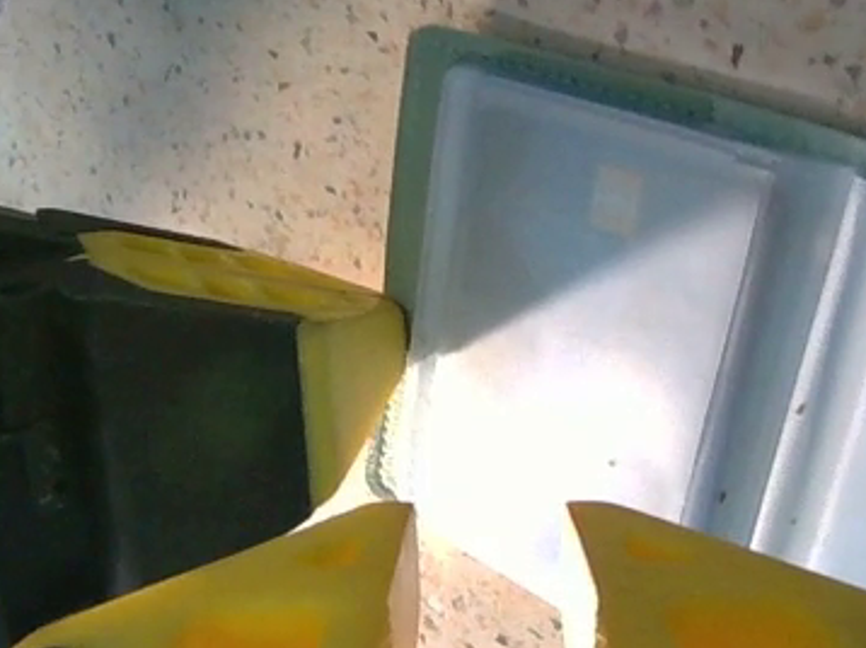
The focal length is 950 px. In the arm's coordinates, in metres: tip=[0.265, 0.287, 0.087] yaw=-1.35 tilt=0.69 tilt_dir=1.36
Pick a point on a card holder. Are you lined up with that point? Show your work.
Card holder: pixel (666, 313)
Where the gripper would land if lowered vertically: (749, 356)
Offset right in the picture ≈ -0.013 m
Offset up in the picture ≈ 0.005 m
Picture right, in the arm's axes = (cos(yaw), sin(yaw)) = (cos(-1.35), sin(-1.35)) = (0.219, -0.976)
Picture up, in the arm's axes = (-sin(yaw), cos(yaw)) = (0.976, 0.219)
Move = offset right · picture right + offset up · picture up = -0.013 · (0.219, -0.976) + 0.005 · (0.976, 0.219) = (0.002, 0.014) m
New position = tip + move = (0.265, 0.287) + (0.002, 0.014) = (0.267, 0.301) m
Length of the move = √(0.002² + 0.014²) = 0.014 m
Lined up (within 0.02 m)? 0.014 < 0.02, so yes
